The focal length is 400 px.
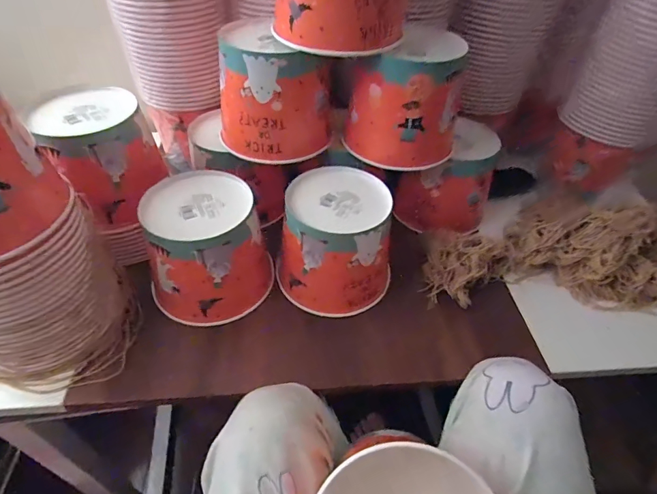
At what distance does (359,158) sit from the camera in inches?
22.17

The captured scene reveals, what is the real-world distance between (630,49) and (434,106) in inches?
14.13

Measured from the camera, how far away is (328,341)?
53.1 centimetres

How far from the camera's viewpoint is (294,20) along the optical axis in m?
0.45

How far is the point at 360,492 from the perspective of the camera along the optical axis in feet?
1.48

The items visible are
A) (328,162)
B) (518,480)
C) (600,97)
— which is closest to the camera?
(518,480)

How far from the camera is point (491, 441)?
37.4cm

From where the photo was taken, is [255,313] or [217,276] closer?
[217,276]

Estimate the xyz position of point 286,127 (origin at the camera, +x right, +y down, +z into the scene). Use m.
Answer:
(-0.054, -0.152, 0.513)

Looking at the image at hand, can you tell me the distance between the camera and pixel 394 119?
0.50 metres

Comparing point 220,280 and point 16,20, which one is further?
point 16,20

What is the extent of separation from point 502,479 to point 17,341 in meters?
0.51

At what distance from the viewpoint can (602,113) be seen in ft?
2.16

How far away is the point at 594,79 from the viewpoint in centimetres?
65.1

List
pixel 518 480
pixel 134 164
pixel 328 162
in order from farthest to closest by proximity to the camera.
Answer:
pixel 328 162 > pixel 134 164 > pixel 518 480

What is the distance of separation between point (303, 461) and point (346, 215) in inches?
10.59

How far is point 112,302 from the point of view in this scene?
0.50 metres

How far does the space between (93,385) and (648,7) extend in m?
0.88

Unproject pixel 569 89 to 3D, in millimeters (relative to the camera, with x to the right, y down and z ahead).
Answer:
(416, -271, 694)

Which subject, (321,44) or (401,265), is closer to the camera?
(321,44)

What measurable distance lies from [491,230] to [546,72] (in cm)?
30.4

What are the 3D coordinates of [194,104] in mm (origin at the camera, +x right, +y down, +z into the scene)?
(-212, -225, 636)

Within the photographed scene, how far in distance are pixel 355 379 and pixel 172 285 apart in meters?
0.25
